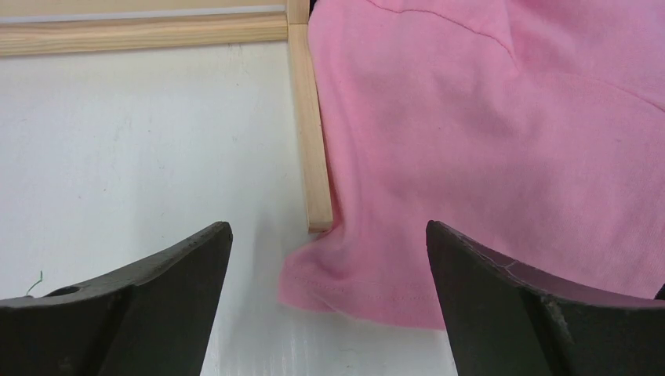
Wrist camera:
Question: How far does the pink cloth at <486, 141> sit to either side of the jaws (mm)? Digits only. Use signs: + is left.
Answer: -77

